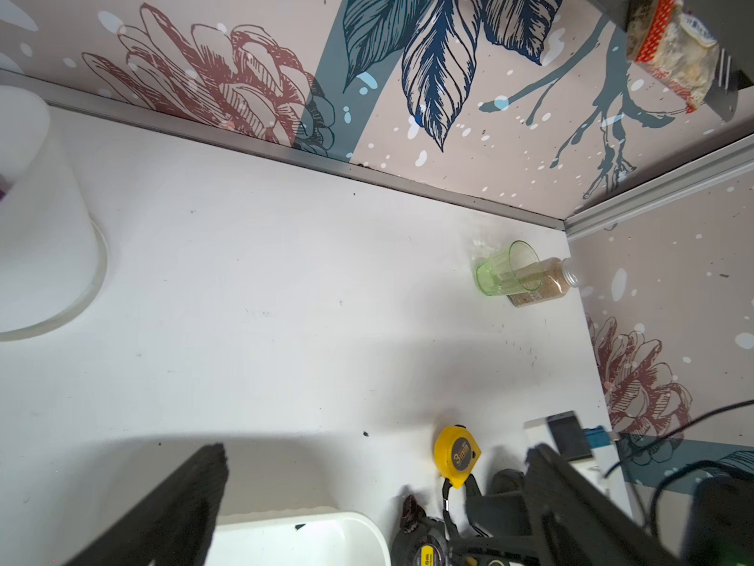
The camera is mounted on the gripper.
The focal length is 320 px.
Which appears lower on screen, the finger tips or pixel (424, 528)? pixel (424, 528)
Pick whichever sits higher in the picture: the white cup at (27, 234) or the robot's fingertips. the white cup at (27, 234)
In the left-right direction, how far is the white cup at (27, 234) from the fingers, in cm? left: 18.3 centimeters
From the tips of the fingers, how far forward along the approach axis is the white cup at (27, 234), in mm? 95 millimeters
